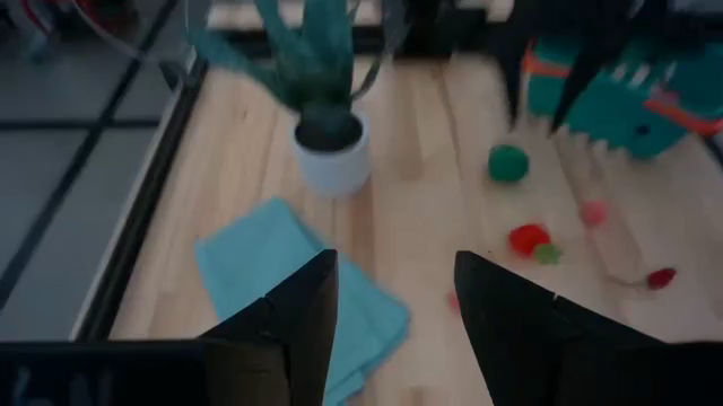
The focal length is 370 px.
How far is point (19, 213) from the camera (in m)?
1.53
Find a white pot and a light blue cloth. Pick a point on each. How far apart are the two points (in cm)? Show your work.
White pot: pixel (334, 170), depth ≈ 41.8 cm
Light blue cloth: pixel (267, 244), depth ≈ 41.4 cm
Difference in the image plane ≈ 11.3 cm
Depth difference = 41.8 - 41.4 = 0.4 cm
Distance = √(difference in the image plane² + depth difference²) = √(11.3² + 0.4²) = 11.3 cm
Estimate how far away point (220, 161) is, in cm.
50.3
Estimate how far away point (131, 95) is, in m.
1.95
